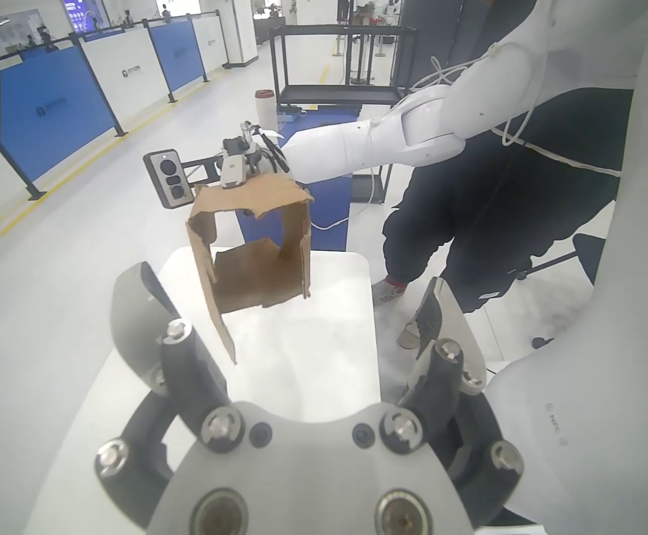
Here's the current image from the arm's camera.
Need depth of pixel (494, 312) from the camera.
52.3 inches

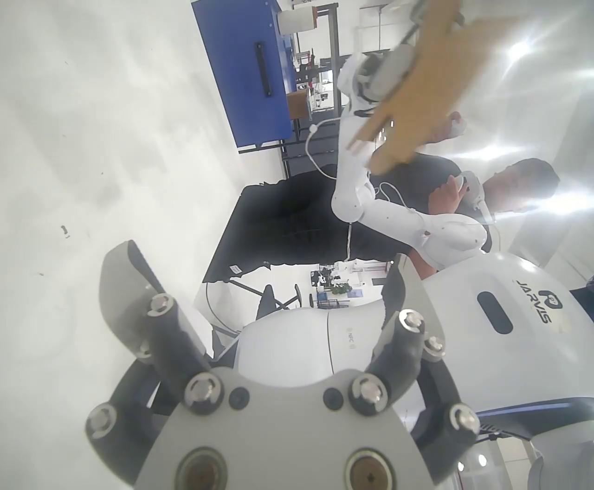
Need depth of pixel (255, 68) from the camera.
24.7 inches

